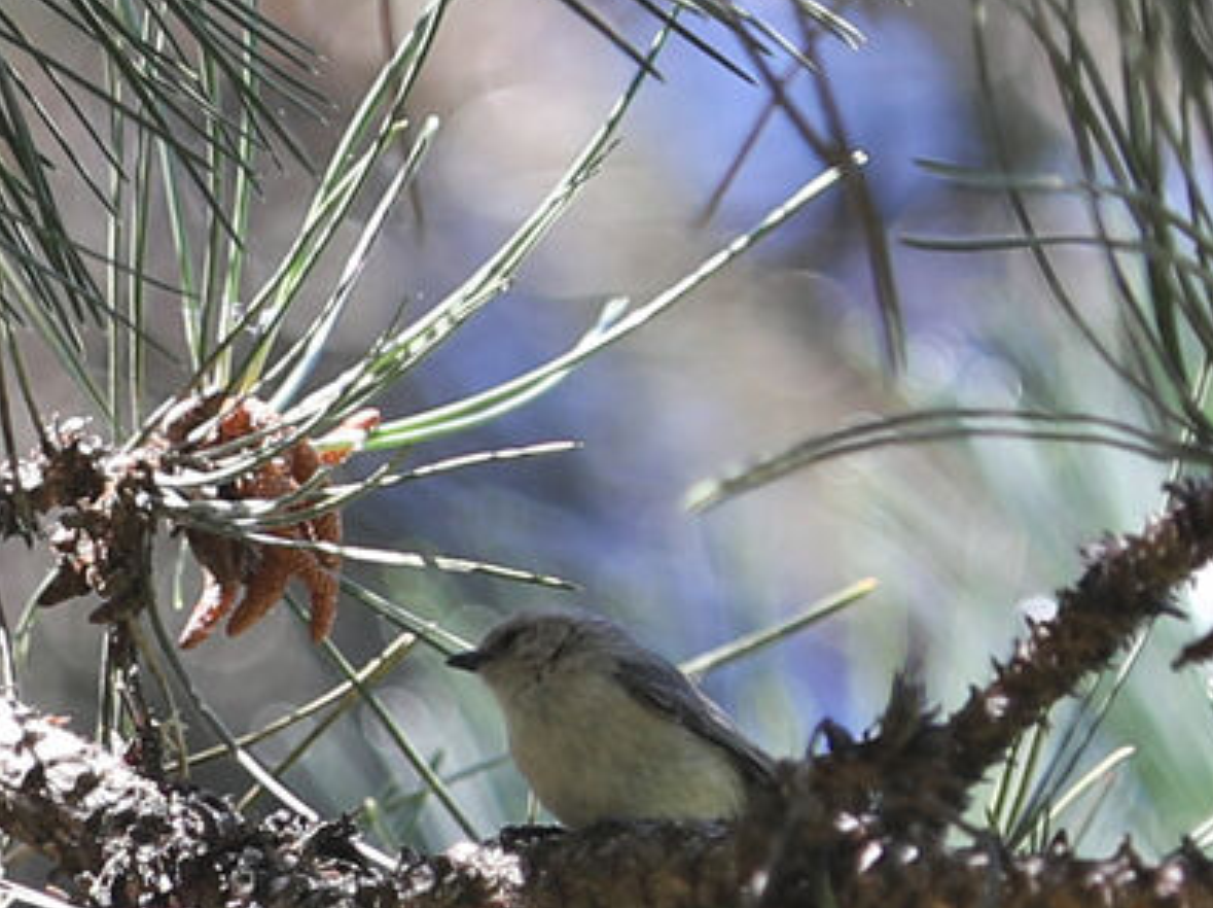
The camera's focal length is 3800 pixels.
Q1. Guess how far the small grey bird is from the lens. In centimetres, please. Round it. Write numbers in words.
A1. Seventy-three centimetres

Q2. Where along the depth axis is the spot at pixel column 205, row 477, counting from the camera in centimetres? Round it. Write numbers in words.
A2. Fifty-four centimetres

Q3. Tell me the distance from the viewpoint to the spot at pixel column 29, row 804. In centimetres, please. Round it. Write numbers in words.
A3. Fifty-three centimetres

